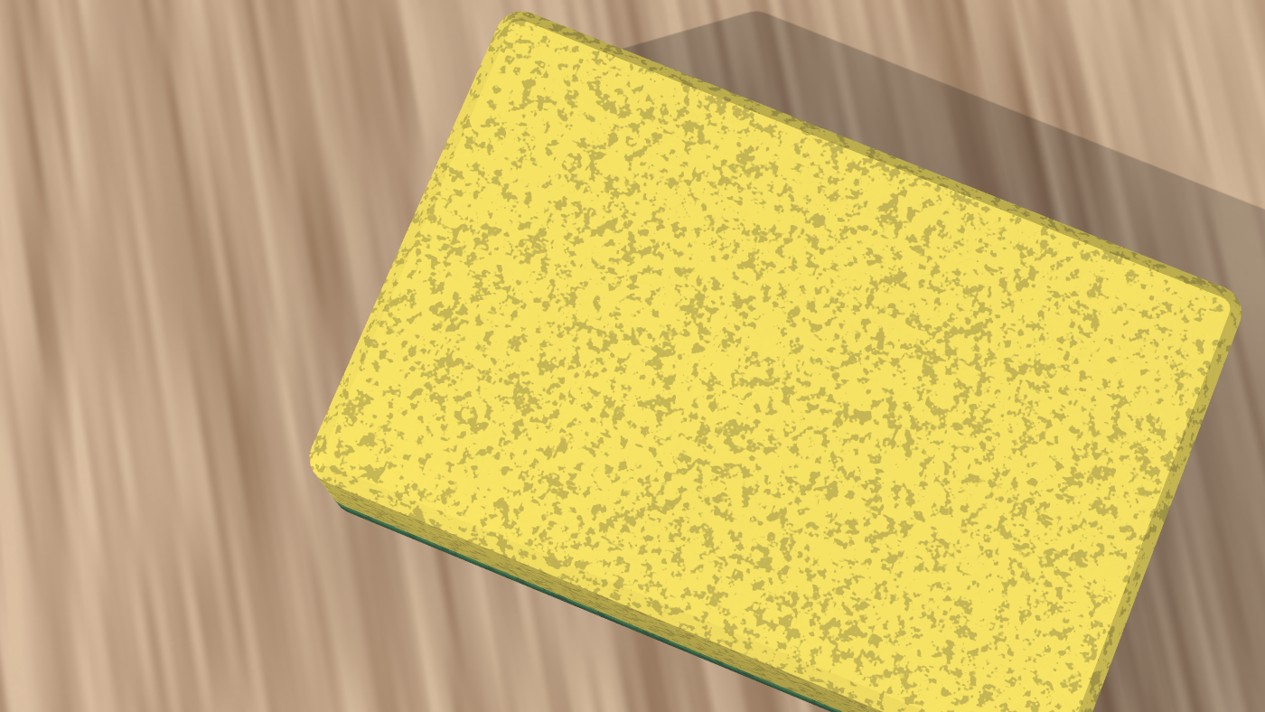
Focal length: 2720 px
Question: Estimate how far from the lens the point at x=1025, y=146 is.
1. 0.251 m
2. 0.408 m
Answer: 2

Question: How far off is the sponge at x=772, y=390 from whoever took this picture?
1. 0.530 m
2. 0.367 m
Answer: 2

Question: From where this photo was taken, how far away is the point at x=844, y=354?
1. 0.368 m
2. 0.752 m
3. 0.526 m
Answer: 1

Question: What's the range from the camera to the point at x=1137, y=266?
1. 0.198 m
2. 0.371 m
Answer: 2

Question: Work out how far the point at x=787, y=632 is from the camera's viewpoint.
1. 0.361 m
2. 0.079 m
3. 0.169 m
Answer: 1

Question: Between the point at x=1025, y=146 and the sponge at x=772, y=390, what's the distance?
1. 0.177 m
2. 0.067 m
3. 0.287 m
4. 0.109 m
Answer: 2

Question: Give the depth of the point at x=834, y=260 relative to the camera.
1. 0.371 m
2. 0.589 m
3. 0.234 m
Answer: 1

